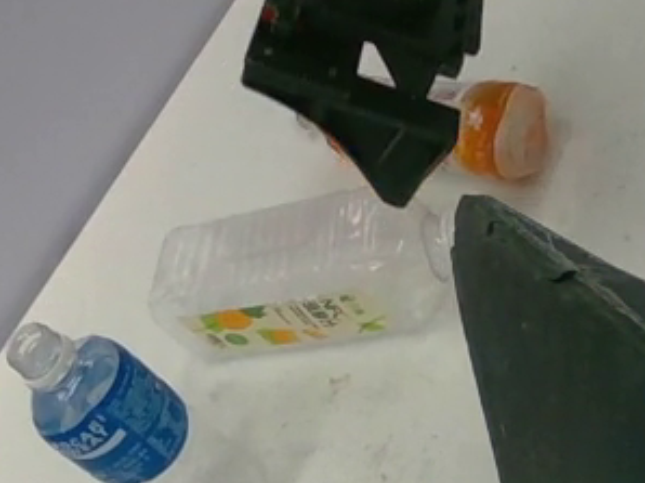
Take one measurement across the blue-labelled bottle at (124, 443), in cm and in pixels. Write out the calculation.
Physical span ≈ 6.2 cm
Endpoints: (96, 478), (171, 388)
Span in pixels = √((171 - 96)² + (478 - 388)²) = 117 px
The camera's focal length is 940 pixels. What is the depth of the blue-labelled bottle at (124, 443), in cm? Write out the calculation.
Depth = focal length × physical span / span in pixels = 940 × 6.2 / 117 = 49.8 cm
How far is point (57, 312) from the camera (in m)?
0.83
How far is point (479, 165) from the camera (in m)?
0.61
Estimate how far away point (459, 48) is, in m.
0.42
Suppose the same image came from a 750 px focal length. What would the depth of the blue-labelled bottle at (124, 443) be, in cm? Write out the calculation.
Depth = focal length × physical span / span in pixels = 750 × 6.2 / 117 = 39.7 cm
